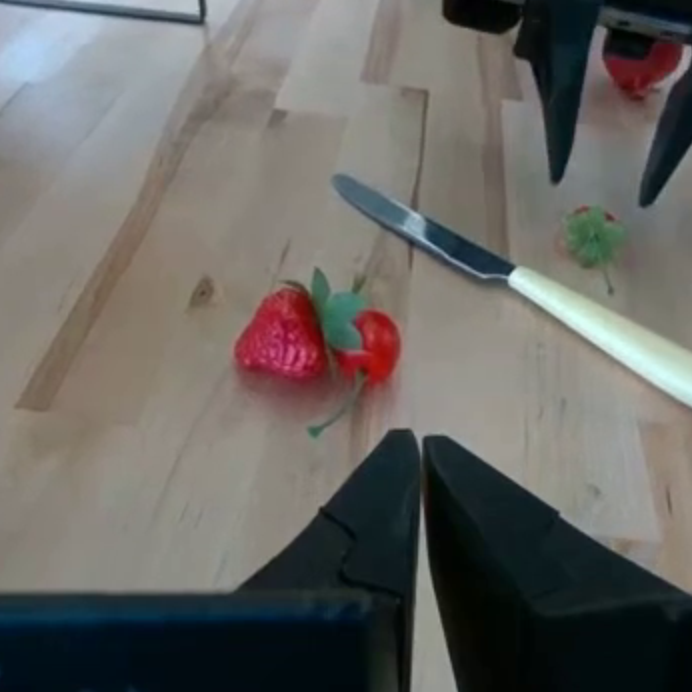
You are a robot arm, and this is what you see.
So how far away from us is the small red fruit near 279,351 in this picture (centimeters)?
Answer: 22.4 centimeters
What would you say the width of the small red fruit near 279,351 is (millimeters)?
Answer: 28 millimeters
